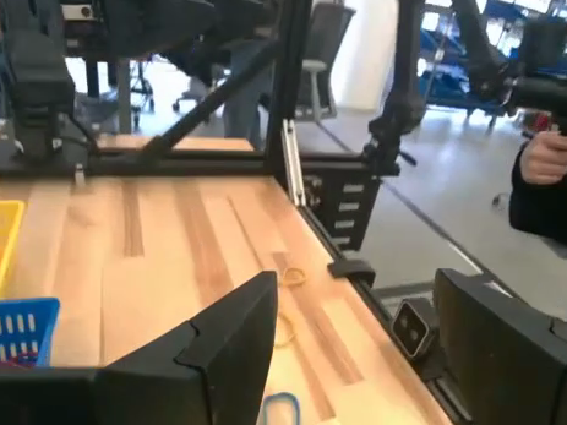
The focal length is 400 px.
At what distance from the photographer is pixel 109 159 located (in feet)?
2.132

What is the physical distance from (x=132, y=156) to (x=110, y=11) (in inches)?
15.73

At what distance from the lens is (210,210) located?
1.969 ft

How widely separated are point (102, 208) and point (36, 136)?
0.467 ft

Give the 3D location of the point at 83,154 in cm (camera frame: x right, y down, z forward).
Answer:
(-30.3, -8.8, 64.1)

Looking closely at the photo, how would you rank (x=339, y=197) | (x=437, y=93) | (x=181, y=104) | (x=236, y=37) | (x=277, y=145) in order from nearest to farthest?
(x=236, y=37) → (x=277, y=145) → (x=339, y=197) → (x=181, y=104) → (x=437, y=93)

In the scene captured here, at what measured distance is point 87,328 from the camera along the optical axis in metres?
0.379

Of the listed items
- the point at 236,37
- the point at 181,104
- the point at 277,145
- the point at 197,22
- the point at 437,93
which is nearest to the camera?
the point at 197,22

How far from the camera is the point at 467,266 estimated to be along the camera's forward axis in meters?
2.137

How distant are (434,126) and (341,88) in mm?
1419

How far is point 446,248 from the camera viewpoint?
2.275 metres

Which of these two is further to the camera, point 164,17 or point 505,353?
point 164,17

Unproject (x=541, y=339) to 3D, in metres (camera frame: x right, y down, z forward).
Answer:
(0.043, 0.021, 0.062)

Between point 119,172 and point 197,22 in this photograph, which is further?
point 119,172

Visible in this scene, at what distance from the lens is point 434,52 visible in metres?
4.393

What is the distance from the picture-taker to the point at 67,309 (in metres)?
0.398

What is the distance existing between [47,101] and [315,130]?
10.756ft

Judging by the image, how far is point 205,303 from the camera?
0.428 m

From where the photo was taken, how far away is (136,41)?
0.976 feet

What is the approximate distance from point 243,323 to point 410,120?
2.455ft

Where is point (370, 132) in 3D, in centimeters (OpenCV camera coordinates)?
(18.2, -16.5, 81.4)

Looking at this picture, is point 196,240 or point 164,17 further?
point 196,240

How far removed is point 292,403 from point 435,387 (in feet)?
0.461
